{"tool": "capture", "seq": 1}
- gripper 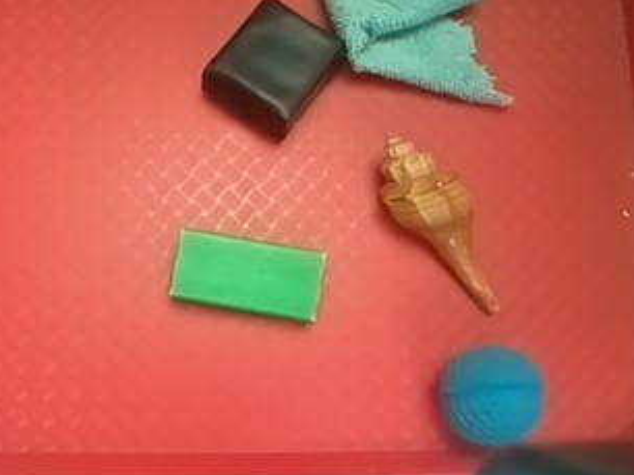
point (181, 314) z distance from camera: 288 mm
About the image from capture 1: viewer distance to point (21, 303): 278 mm
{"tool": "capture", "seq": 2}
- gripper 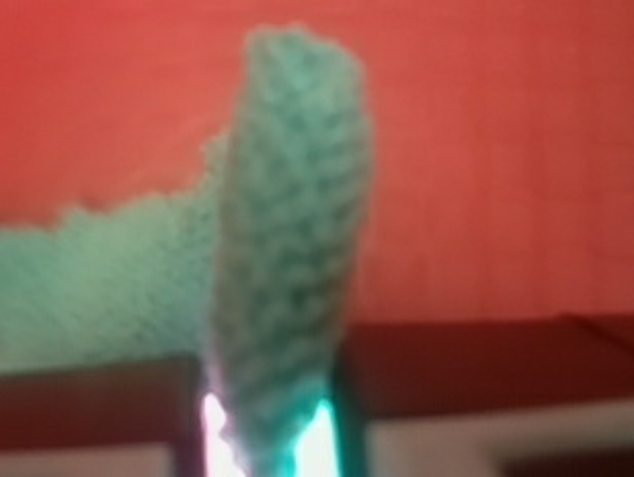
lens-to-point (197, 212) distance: 86 mm
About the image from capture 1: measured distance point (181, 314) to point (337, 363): 70 mm
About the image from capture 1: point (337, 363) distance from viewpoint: 294 mm
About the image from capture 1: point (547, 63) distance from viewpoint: 338 mm
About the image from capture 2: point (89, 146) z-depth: 91 mm
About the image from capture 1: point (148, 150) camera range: 299 mm
